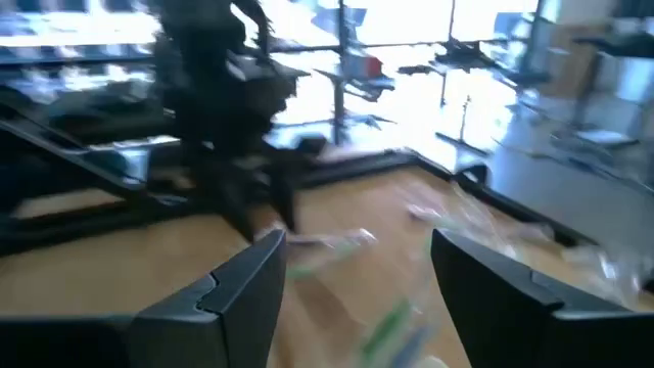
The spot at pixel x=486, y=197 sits 55.9 centimetres from the camera.
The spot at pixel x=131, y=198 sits 49.9 centimetres from the camera.
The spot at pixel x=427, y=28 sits 310.6 centimetres from the camera.
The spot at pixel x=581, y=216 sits 203.8 centimetres from the camera.
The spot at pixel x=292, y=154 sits 32.5 centimetres from the camera.
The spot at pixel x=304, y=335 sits 32.7 centimetres from the camera.
